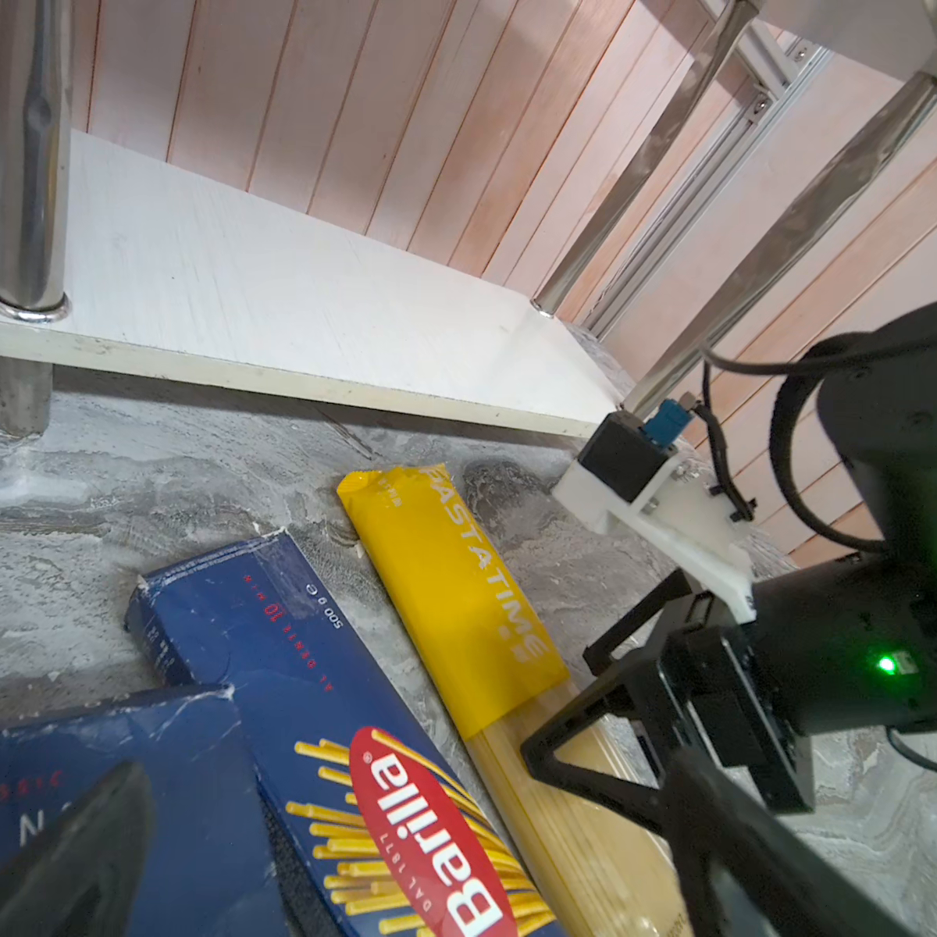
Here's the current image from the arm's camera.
I'd like the distance from the camera to the narrow Spaghetti box @ <236, 616>. (Unit: inches) Just the number.
=> 8.0
Distance the end effector must still advance to draw level with the yellow PASTATIME bag @ <491, 658>, in inches? Just the number.
=> 5.5
How far is the narrow Spaghetti box @ <236, 616> displaced sideways from the gripper fingers, in inches? Just the number. Positive means right.
=> -2.5
Give the horizontal offset in the image from the fingertips to the yellow PASTATIME bag @ <491, 658>. (Unit: inches) Just the number. Use signs: + is right.
=> 1.8
